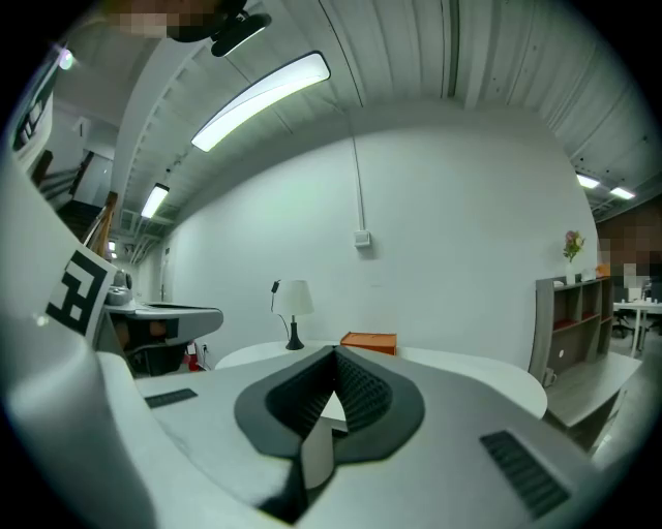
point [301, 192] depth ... 104.9 centimetres
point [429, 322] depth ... 68.4 centimetres
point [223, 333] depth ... 123.2 centimetres
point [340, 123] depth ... 100.8 centimetres
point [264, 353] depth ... 66.6 centimetres
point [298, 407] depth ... 6.8 centimetres
